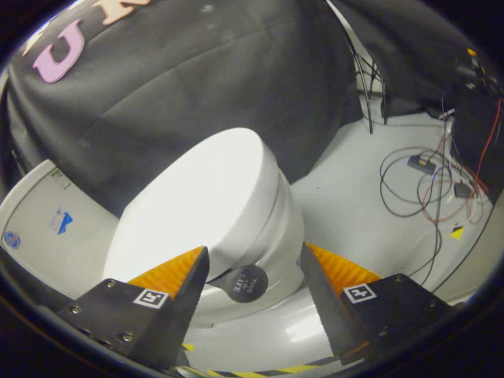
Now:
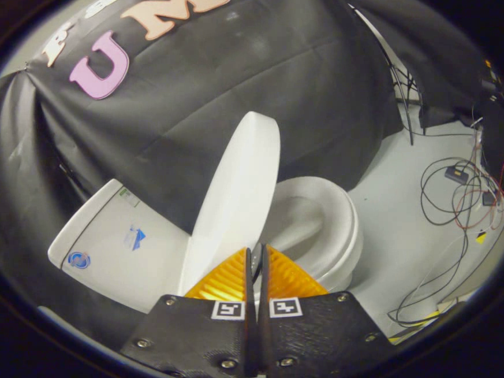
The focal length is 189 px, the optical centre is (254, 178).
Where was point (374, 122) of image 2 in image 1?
[330, 107]
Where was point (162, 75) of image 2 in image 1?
[110, 55]
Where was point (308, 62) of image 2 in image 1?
[260, 43]
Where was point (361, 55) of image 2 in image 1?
[319, 39]
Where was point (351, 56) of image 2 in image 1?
[308, 40]
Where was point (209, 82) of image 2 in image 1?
[155, 60]
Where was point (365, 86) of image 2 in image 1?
[318, 69]
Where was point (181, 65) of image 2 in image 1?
[130, 45]
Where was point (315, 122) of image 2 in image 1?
[261, 103]
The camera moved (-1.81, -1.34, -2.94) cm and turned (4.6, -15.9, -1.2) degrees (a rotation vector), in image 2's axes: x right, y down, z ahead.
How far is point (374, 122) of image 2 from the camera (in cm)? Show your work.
Same point in image 1: (330, 107)
Lens distortion: too large to triangulate
Depth by eye ≈ 56.4 cm
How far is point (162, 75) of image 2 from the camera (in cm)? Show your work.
Same point in image 1: (110, 55)
Lens distortion: too large to triangulate
Depth by eye ≈ 48.6 cm
